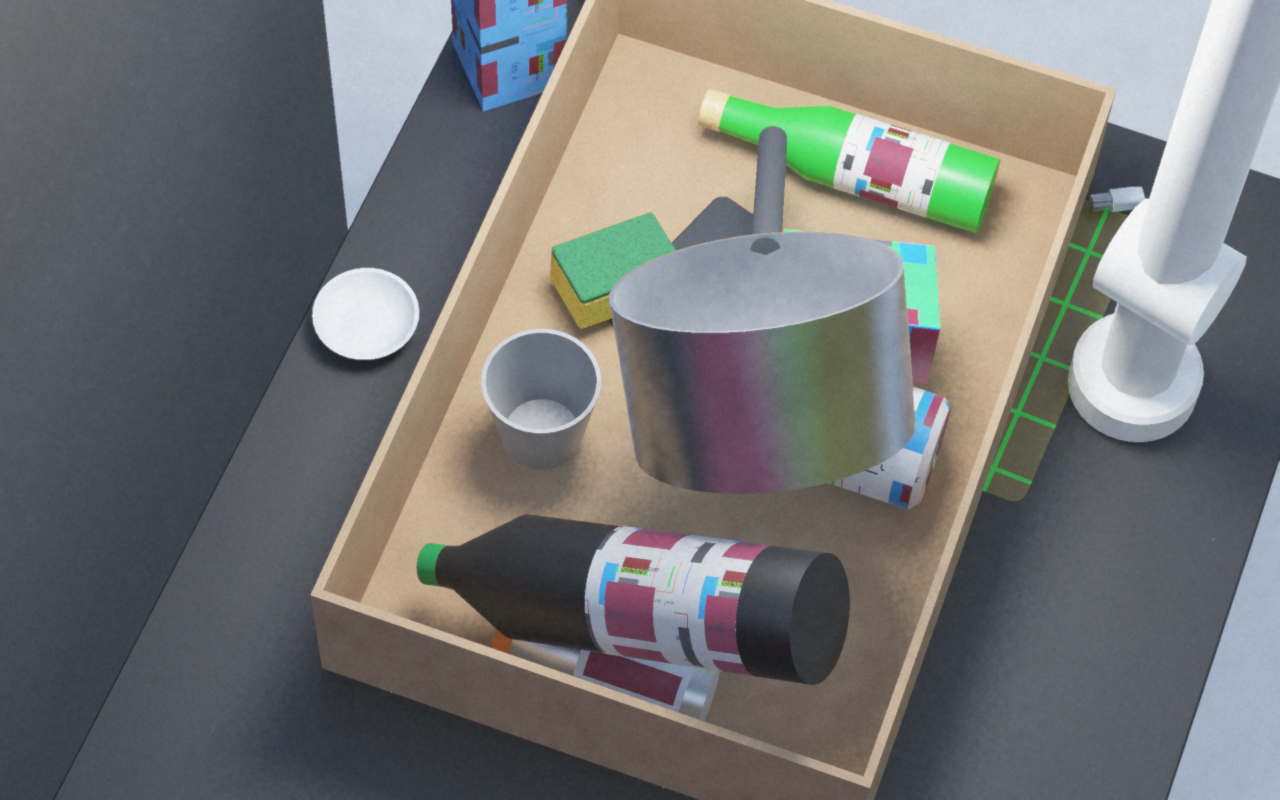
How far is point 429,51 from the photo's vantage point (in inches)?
132.16

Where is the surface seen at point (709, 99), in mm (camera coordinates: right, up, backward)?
(54, 232, -2430)

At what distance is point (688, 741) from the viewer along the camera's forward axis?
2118mm

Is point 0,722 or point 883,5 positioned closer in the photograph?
point 0,722

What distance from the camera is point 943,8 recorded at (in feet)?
11.155

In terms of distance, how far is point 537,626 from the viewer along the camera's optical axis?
2.144m

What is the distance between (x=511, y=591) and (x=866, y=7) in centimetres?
141.3

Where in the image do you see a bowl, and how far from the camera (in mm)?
(365, 313), 2380 mm

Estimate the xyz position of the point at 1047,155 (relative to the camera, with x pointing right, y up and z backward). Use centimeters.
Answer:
(31.7, 19.0, -244.7)

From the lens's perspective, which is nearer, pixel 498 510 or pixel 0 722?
pixel 498 510

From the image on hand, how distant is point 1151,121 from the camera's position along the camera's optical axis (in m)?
3.334

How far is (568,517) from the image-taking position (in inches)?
90.57

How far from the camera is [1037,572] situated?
229.1cm

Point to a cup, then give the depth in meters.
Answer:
[541, 395], 2.340 meters

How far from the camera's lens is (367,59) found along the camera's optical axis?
3.350 meters

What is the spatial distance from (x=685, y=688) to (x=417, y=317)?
37.6cm

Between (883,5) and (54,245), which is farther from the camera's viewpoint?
(883,5)

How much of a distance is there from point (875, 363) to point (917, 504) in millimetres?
238

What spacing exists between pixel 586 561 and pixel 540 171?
15.52 inches
